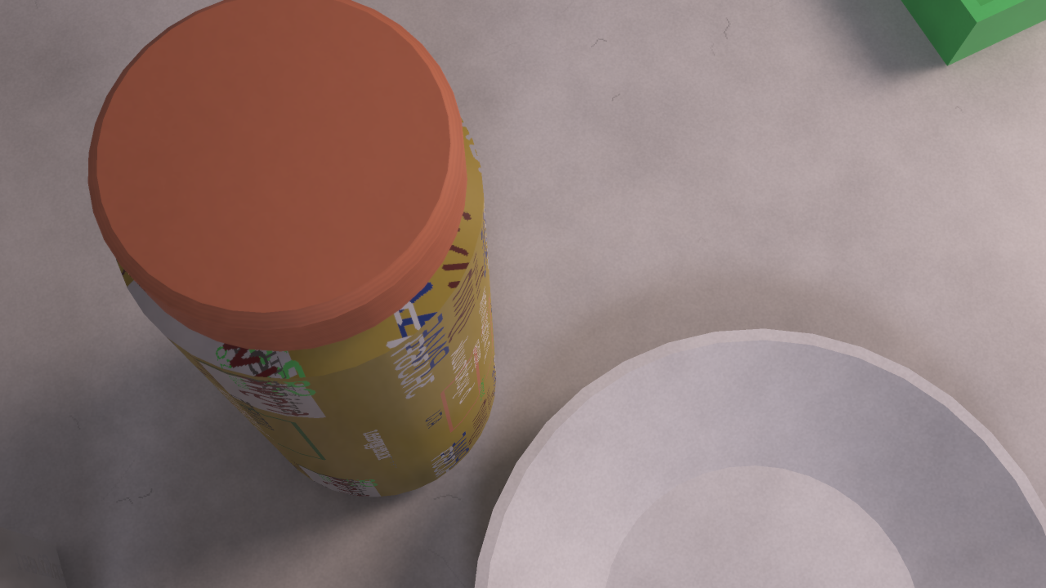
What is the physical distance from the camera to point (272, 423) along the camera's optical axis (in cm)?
22.2

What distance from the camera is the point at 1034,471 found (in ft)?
0.995

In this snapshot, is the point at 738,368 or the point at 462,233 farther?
the point at 738,368

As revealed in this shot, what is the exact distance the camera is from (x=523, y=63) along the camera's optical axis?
342mm

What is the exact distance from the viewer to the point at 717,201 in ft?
1.076

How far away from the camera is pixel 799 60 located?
34.3cm

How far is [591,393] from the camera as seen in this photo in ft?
0.943

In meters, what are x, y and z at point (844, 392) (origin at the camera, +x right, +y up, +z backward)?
(0.081, -0.025, -0.293)

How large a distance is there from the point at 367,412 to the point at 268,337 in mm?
45

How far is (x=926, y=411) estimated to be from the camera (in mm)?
288

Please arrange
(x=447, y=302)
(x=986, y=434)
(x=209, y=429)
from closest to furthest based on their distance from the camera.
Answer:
(x=447, y=302)
(x=986, y=434)
(x=209, y=429)

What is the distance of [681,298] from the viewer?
0.319m

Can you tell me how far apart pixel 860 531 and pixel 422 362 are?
14.6 centimetres

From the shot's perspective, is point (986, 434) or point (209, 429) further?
point (209, 429)

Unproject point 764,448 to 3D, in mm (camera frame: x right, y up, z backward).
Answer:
(62, -40, -299)

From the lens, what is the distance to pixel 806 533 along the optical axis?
0.294 m

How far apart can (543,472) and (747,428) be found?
55 mm

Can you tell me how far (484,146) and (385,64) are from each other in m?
0.154

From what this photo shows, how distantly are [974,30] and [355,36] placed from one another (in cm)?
21.3

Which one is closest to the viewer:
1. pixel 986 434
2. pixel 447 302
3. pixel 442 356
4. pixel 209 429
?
pixel 447 302

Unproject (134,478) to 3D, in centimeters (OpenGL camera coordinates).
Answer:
(-10.1, -4.8, -30.2)

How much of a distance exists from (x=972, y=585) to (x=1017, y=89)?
0.147m
